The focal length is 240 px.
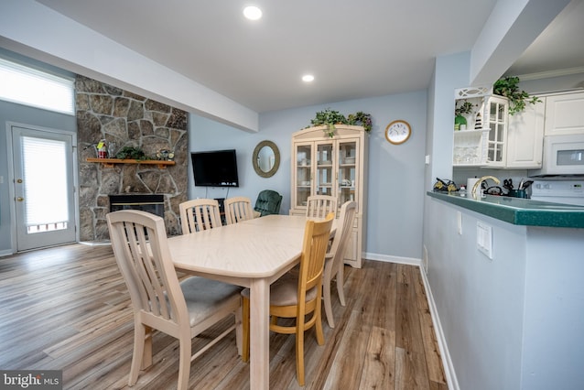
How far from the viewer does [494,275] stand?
0.84m

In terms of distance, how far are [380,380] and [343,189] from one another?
238 cm

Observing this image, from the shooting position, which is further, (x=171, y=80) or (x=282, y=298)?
(x=171, y=80)

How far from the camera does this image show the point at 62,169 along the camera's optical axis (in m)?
4.21

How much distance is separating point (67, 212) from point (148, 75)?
139 inches

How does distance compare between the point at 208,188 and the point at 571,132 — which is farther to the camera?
the point at 208,188

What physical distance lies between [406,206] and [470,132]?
128cm

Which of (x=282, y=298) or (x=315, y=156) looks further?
(x=315, y=156)

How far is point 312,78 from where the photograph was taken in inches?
114

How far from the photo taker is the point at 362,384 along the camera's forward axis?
4.45 feet

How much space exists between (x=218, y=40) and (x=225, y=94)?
1.37 m

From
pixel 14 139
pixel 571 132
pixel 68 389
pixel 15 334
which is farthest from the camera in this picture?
pixel 14 139

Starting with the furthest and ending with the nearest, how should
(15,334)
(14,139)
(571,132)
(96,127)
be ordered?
(96,127), (14,139), (571,132), (15,334)

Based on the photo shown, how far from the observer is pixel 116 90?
4.64m

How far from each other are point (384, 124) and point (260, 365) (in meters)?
3.29

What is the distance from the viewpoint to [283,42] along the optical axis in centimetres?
216

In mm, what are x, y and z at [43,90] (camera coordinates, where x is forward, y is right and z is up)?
(3934, -4125, 1738)

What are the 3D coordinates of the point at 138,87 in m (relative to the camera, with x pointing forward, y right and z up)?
(2.40, -1.55, 1.09)

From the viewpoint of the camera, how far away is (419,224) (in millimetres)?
3283

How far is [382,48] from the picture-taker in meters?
2.23

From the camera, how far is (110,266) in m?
3.22

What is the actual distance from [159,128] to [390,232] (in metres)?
4.91

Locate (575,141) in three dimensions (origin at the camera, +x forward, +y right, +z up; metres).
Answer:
(2.32, 2.78, 0.52)
